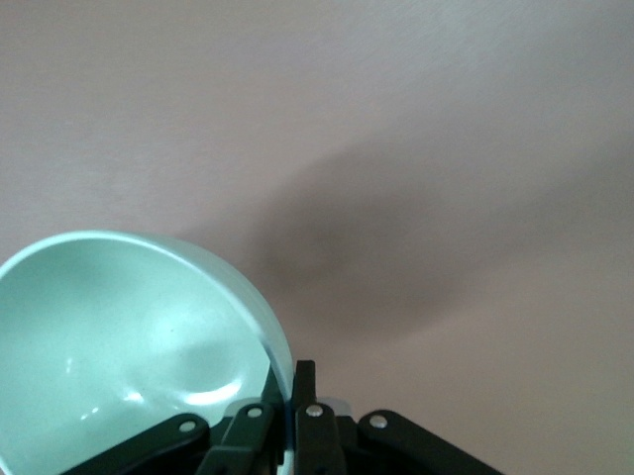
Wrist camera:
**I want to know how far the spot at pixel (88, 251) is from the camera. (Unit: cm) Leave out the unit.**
15.5

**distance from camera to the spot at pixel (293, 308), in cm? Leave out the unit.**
28.1

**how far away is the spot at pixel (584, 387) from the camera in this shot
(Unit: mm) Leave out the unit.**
277

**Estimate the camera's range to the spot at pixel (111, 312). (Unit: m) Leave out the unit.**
0.179

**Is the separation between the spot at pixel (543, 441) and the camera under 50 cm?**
yes

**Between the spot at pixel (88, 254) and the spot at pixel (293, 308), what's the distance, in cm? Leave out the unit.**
15.3

